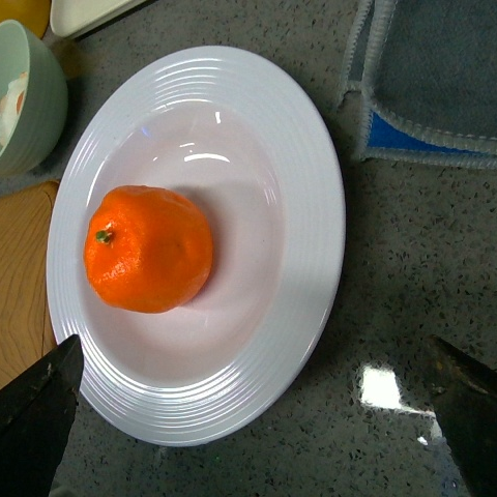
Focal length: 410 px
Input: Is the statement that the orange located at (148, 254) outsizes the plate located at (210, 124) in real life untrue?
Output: yes
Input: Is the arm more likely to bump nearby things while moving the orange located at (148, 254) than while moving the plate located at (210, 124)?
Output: no
